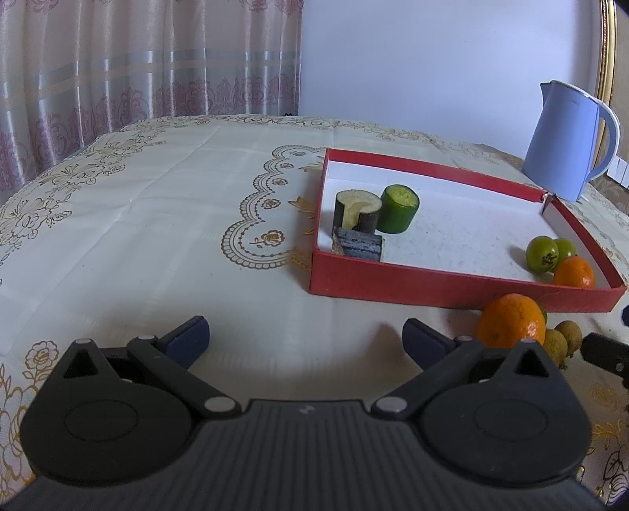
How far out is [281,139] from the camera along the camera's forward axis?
1.450 ft

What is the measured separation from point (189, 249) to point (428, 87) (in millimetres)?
1114

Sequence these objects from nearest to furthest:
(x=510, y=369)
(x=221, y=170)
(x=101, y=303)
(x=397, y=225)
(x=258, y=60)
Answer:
1. (x=510, y=369)
2. (x=101, y=303)
3. (x=397, y=225)
4. (x=221, y=170)
5. (x=258, y=60)

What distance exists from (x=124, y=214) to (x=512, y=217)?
1.400ft

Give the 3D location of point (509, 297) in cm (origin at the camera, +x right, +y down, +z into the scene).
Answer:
(11.4, 2.7, 13.5)

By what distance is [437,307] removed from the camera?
0.579 ft

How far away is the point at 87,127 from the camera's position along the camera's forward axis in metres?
0.529

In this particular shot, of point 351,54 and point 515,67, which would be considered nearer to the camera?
point 515,67

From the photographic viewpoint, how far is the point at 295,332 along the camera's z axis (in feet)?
0.515

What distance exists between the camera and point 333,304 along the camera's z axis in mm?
176

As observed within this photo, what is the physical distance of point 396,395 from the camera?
0.063 meters

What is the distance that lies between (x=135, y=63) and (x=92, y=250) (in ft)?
2.299

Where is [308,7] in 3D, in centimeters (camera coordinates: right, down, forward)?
(0.6, -104.0, 94.5)

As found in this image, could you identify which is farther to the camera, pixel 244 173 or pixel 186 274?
pixel 244 173

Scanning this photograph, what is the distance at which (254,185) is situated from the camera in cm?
30.2

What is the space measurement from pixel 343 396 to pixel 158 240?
179mm

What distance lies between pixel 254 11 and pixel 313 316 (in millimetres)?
1187

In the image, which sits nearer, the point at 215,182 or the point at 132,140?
the point at 215,182

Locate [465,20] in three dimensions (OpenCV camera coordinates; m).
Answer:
(0.587, -0.845, 0.711)

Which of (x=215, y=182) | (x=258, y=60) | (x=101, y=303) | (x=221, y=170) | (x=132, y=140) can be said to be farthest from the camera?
(x=258, y=60)

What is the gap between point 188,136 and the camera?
444 mm

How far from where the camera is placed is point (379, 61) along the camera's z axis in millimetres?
967

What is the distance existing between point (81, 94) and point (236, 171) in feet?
1.817
